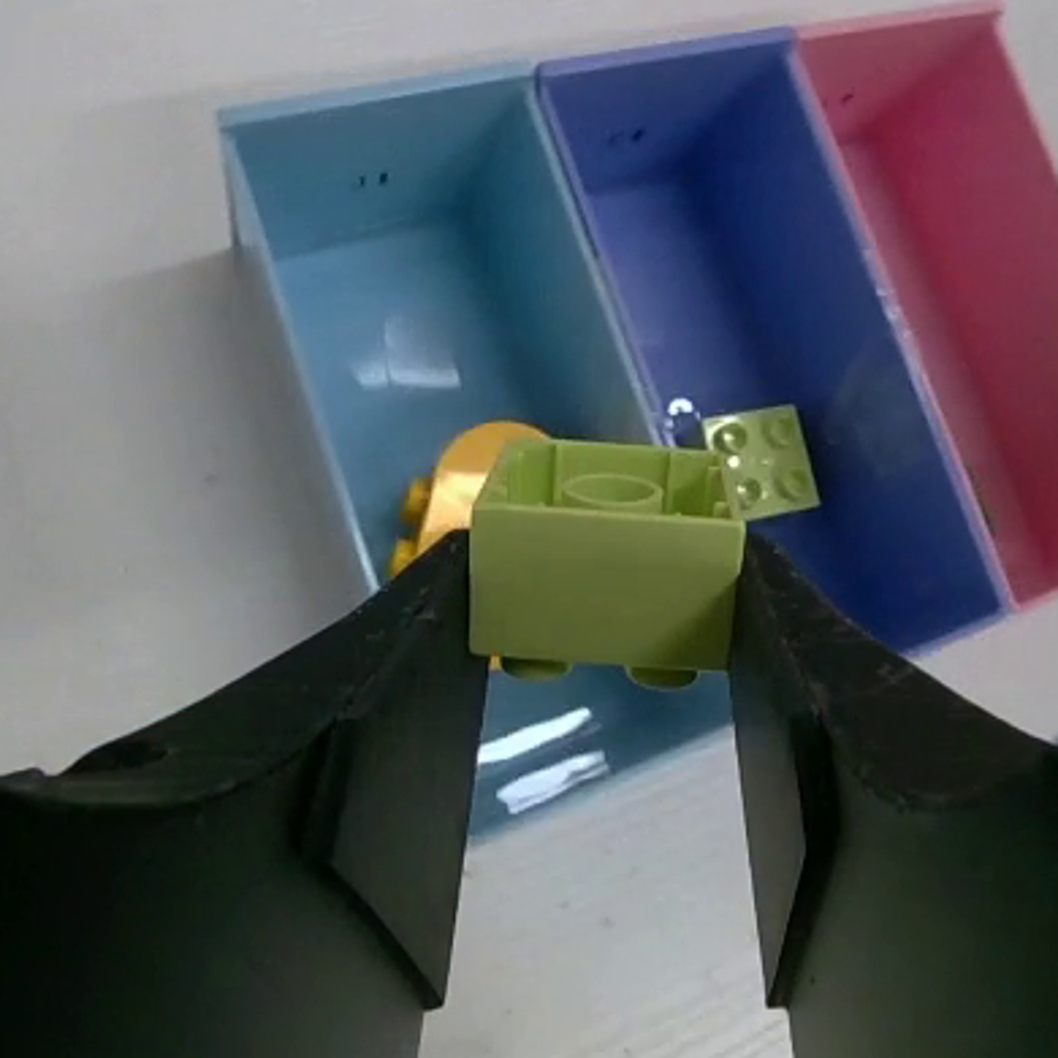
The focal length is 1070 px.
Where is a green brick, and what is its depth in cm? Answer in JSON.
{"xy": [603, 546], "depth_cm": 12.3}
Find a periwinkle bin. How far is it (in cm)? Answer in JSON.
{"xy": [725, 234], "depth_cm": 33.9}
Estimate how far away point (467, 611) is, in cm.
12.7
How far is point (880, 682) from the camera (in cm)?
9.0
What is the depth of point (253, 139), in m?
0.241
